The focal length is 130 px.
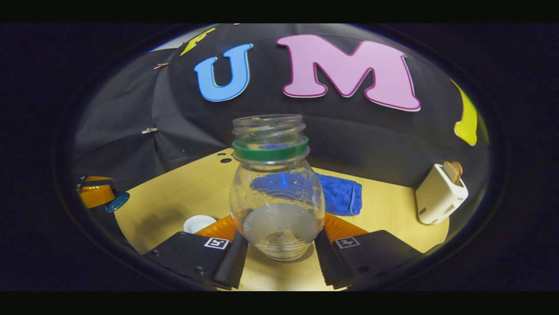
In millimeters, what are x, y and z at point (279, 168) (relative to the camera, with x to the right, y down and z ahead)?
(0, 0, 74)

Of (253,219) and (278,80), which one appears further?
(278,80)

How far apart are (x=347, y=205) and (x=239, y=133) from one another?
0.378 m

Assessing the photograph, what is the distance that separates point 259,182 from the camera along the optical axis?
0.076 m

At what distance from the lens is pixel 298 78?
11.89 inches

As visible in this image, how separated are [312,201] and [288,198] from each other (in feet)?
0.058

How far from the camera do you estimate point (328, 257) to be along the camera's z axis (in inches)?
2.59

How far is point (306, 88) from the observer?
1.055 feet

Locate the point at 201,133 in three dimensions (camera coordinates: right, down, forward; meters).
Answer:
(-0.410, -0.207, 0.576)

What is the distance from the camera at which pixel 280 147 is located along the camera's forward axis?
69 millimetres

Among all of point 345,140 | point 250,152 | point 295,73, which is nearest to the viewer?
point 250,152

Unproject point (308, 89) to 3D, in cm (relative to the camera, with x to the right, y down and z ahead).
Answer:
(8.5, -27.0, 32.1)

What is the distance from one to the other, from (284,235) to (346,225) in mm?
60

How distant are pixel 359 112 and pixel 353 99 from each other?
0.052 m

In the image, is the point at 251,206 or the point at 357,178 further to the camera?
the point at 357,178

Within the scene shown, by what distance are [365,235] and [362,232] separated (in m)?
0.011

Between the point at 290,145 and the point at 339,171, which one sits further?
the point at 339,171

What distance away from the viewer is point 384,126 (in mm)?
300

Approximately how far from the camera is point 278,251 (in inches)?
3.56

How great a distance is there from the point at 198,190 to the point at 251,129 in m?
0.448

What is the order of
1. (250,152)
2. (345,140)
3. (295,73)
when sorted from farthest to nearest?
(345,140), (295,73), (250,152)

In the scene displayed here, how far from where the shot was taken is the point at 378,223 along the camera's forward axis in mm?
260

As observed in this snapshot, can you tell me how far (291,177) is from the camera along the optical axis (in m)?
0.077
